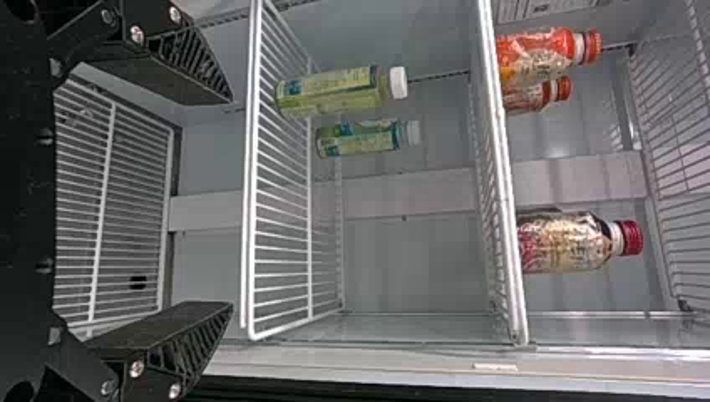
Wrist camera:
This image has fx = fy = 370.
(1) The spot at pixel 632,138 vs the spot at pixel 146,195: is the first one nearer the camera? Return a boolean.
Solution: True
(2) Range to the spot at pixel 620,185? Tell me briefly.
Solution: The camera is 627 millimetres from the spot at pixel 620,185.
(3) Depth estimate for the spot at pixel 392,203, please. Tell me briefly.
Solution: About 736 millimetres.
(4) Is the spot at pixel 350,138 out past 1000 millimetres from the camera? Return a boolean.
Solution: False
